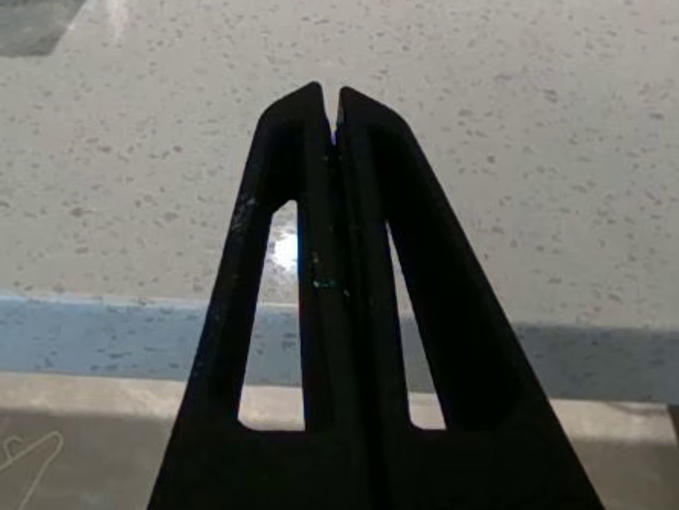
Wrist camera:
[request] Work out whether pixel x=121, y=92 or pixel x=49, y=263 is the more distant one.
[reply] pixel x=121, y=92
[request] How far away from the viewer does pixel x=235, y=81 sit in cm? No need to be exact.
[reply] 38 cm
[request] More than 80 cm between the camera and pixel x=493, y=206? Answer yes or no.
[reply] no
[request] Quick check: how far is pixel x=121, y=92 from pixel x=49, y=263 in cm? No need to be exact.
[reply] 9 cm
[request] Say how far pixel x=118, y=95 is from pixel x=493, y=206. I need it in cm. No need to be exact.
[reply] 15 cm
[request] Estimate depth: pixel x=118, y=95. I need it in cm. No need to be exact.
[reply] 37 cm
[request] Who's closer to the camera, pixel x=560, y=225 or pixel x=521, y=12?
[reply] pixel x=560, y=225
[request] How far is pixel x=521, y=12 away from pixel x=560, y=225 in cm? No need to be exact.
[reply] 13 cm
